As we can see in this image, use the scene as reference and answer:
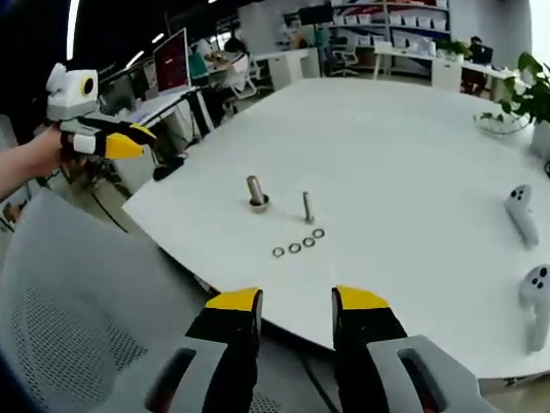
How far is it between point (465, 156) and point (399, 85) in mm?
667

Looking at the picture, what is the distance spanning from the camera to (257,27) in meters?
4.551

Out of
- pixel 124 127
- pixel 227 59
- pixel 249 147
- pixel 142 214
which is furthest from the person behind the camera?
pixel 227 59

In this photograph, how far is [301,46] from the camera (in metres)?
3.599

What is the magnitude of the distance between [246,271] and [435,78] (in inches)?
122.01

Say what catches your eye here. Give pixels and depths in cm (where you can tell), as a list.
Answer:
- chair [76, 306]
- plant [549, 99]
- desk [405, 167]: 39.5 cm
- stud [255, 193]: 37.4 cm
- washers [299, 245]: 32.4 cm
- bolt [306, 207]: 33.2 cm

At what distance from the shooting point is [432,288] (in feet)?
0.709

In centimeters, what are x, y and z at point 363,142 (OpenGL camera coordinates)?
(21.9, 15.7, -49.3)

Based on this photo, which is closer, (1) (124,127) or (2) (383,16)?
(1) (124,127)

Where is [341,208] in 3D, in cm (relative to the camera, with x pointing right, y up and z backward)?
(11.3, -0.4, -35.8)

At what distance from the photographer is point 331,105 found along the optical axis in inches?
28.56

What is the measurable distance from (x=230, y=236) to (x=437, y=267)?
33.0 centimetres

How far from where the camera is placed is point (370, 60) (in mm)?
3865

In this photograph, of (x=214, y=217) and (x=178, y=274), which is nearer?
(x=178, y=274)

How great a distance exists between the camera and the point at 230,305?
0.089 metres

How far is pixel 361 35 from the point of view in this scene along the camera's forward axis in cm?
375.2

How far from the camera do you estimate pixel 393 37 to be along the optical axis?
3316mm

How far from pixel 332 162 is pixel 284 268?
0.880ft
